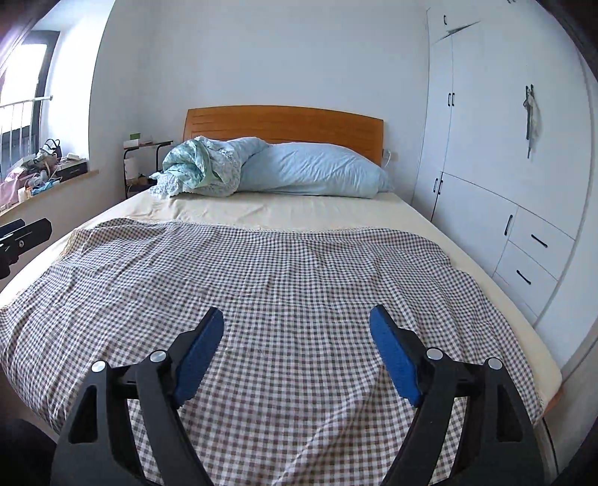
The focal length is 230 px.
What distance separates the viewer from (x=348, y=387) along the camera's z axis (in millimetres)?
305

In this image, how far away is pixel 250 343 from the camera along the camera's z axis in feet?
1.235

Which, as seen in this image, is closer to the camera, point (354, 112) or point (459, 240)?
point (459, 240)

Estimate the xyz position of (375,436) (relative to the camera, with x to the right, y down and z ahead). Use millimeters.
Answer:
(108, 260, 225)

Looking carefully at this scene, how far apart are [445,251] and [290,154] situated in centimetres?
97.7

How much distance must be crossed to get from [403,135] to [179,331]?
2189 millimetres

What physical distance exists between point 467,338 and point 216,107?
2182 millimetres

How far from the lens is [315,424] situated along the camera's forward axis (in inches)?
9.68

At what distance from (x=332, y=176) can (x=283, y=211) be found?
15.99 inches

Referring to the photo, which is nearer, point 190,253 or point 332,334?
point 332,334

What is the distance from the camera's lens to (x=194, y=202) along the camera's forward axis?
3.488ft

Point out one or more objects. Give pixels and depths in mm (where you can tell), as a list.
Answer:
- bed (497, 310)
- pale blue pillow (318, 172): 1226 mm
- cluttered windowsill (75, 178)
- cream sheet (284, 211): 1018 mm
- brown-and-white checked cloth (262, 284): 537 mm
- wooden headboard (284, 123): 1695 mm

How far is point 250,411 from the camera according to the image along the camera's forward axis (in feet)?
0.828

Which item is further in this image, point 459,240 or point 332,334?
point 459,240

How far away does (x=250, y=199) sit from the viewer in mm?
1146

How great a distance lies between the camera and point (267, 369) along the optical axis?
0.331 metres

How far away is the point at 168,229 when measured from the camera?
0.754 meters

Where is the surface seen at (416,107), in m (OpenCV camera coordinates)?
(1.103, -1.302, 1.635)
